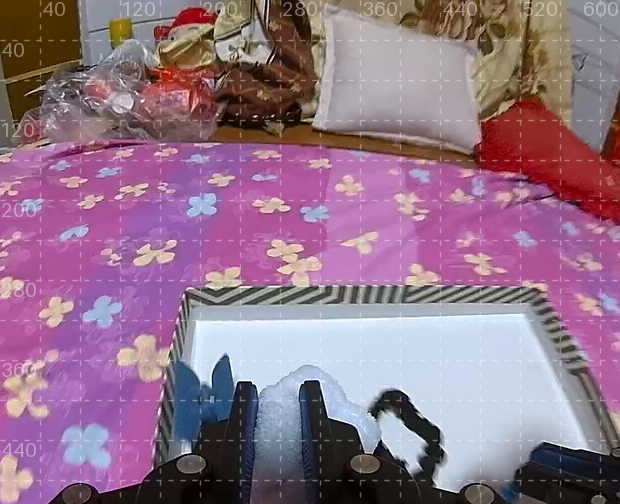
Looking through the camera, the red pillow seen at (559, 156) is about 66 cm away.
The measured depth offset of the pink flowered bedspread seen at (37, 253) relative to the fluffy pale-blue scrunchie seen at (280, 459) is 25 cm.
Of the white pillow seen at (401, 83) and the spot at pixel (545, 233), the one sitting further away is the white pillow seen at (401, 83).
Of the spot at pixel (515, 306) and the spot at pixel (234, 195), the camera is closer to the spot at pixel (515, 306).
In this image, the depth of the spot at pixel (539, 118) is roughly 75 cm.
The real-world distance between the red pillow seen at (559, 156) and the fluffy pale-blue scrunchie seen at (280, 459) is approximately 83 cm.
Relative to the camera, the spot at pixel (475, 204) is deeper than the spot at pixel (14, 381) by 26 cm.
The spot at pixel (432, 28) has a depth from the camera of 85 cm.
